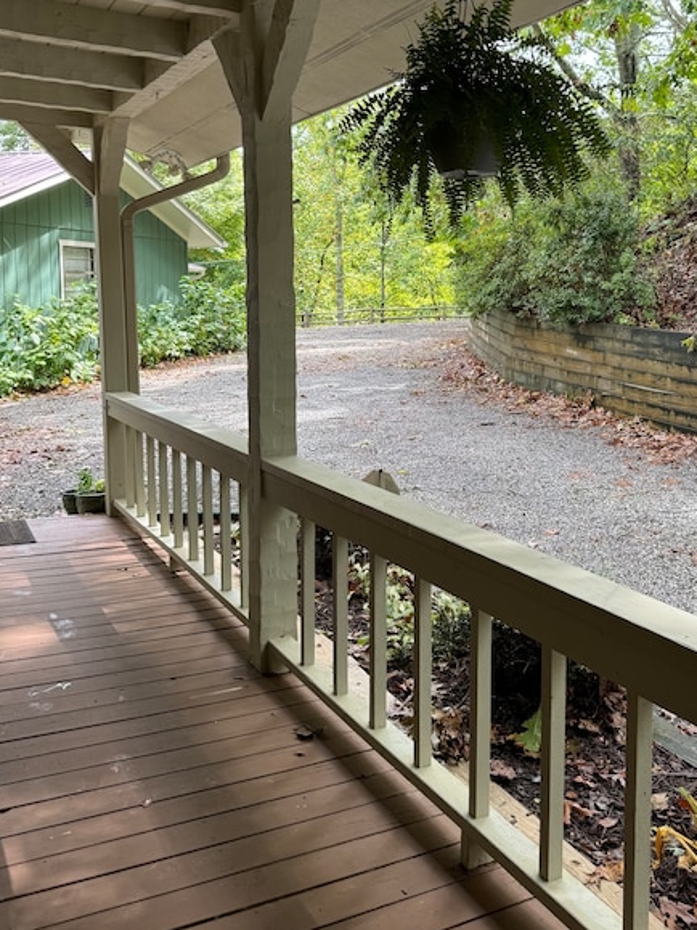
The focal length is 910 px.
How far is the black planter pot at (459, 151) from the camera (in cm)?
202.6
